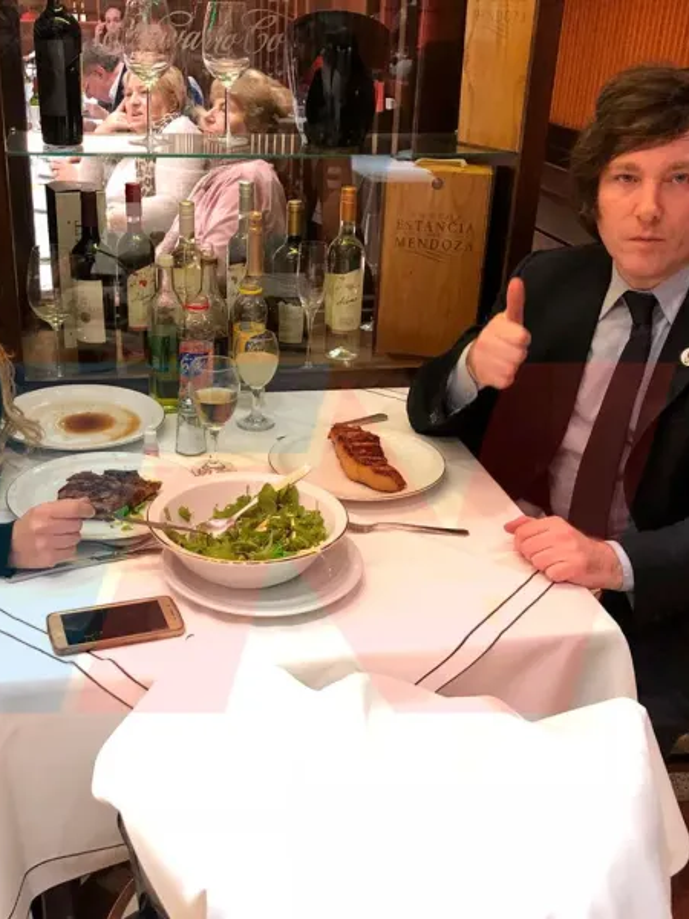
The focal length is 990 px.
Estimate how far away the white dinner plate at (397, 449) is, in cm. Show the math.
Edges: (272, 470), (443, 458)
True size ≈ 25.1 cm
Apparent size = sqrt((443 - 272)^2 + (470 - 458)^2) = 171 px
Depth = focal length * true size / apparent size = 990 * 25.1 / 171 = 145.3 cm
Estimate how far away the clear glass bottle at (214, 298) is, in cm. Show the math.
Edges: (210, 256), (218, 354)
True size ≈ 17.2 cm
Apparent size = sqrt((218 - 210)^2 + (354 - 256)^2) = 98 px
Depth = focal length * true size / apparent size = 990 * 17.2 / 98 = 173.8 cm
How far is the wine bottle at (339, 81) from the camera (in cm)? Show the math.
Edges: (340, 28), (339, 149)
True size ≈ 21.4 cm
Apparent size = sqrt((340 - 339)^2 + (149 - 28)^2) = 121 px
Depth = focal length * true size / apparent size = 990 * 21.4 / 121 = 175.1 cm
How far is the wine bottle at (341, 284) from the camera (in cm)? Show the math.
Edges: (350, 185), (339, 361)
True size ≈ 31.5 cm
Apparent size = sqrt((350 - 339)^2 + (361 - 185)^2) = 176 px
Depth = focal length * true size / apparent size = 990 * 31.5 / 176 = 177.2 cm
